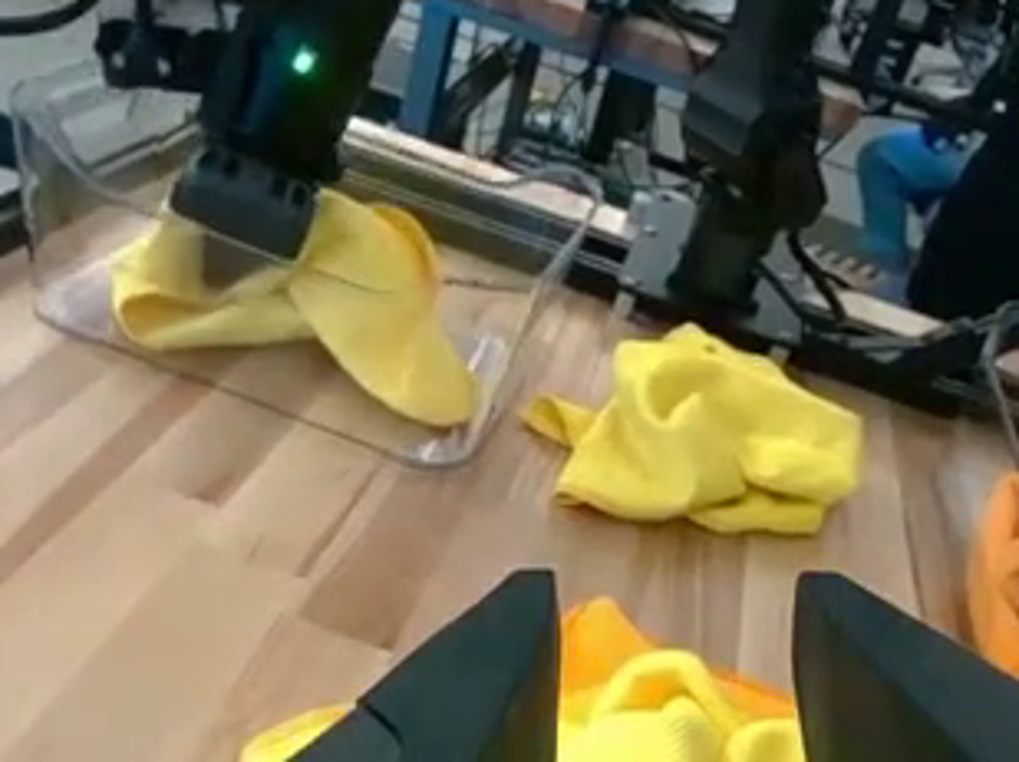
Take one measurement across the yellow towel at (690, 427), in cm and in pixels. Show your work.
Actual span ≈ 17.3 cm
Edge pixels: (531, 403), (857, 452)
Span in the image = √((857 − 531)² + (452 − 403)²) = 330 px
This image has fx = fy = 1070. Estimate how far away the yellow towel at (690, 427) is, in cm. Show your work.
Distance from the camera = focal length × actual span ÷ span in the image = 1070 × 17.3 ÷ 330 = 56.1 cm
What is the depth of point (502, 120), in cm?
238.2
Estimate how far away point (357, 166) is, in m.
0.766
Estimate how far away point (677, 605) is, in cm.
47.4
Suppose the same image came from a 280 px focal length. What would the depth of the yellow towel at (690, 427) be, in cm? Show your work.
Distance from the camera = focal length × actual span ÷ span in the image = 280 × 17.3 ÷ 330 = 14.7 cm
